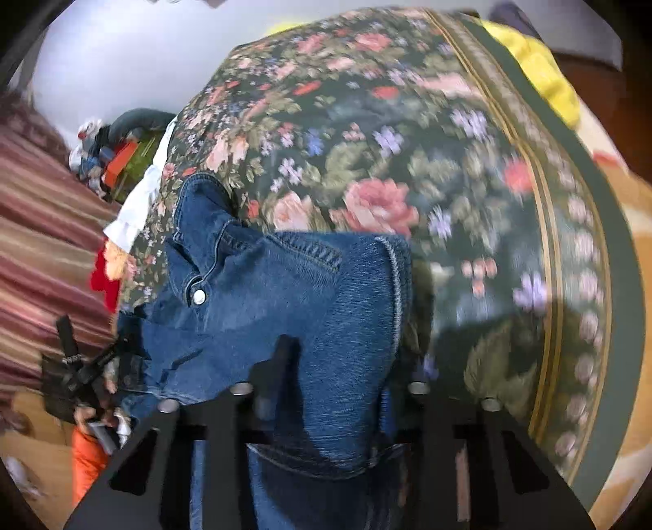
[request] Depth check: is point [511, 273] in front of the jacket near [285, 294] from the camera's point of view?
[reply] yep
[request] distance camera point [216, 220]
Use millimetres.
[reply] It's about 202 millimetres away.
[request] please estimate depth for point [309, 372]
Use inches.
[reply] Close to 3.6 inches.
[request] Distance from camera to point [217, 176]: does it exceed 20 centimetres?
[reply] yep
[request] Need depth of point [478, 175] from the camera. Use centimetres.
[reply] The depth is 11.2 centimetres.
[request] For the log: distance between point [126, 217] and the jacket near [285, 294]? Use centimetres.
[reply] 68.5 centimetres
